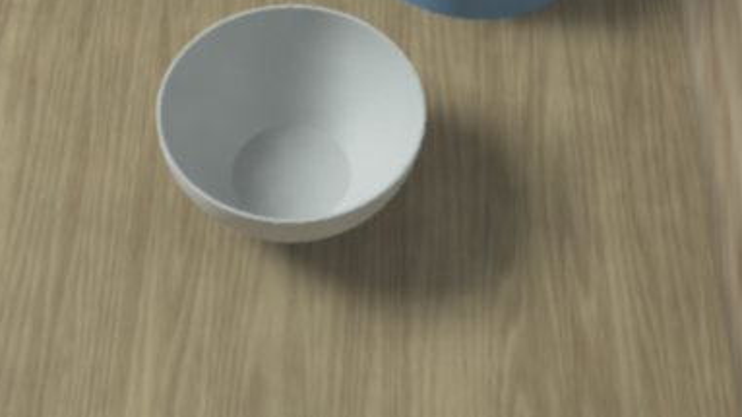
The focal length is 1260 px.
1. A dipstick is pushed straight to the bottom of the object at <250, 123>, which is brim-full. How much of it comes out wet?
4.4 centimetres
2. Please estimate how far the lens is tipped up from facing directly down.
32 deg
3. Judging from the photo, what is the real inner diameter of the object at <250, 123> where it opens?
9.7 centimetres
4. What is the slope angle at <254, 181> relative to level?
0 deg
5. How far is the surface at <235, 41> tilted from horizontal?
77 deg
